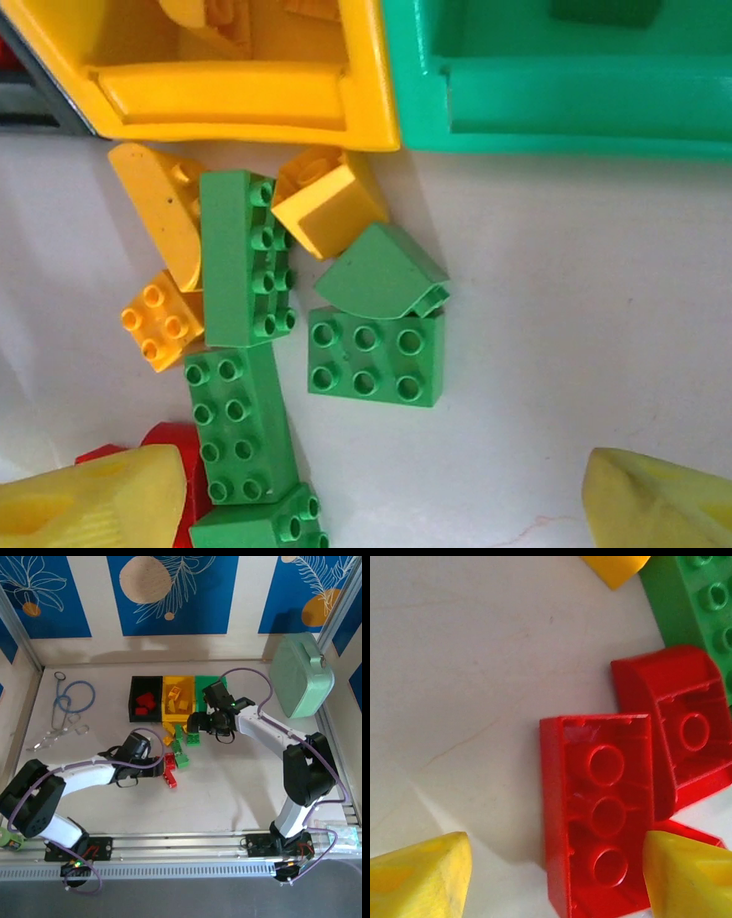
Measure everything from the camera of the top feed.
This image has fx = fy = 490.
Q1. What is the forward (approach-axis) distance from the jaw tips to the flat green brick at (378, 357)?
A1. 75 mm

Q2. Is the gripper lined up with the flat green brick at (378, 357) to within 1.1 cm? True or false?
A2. False

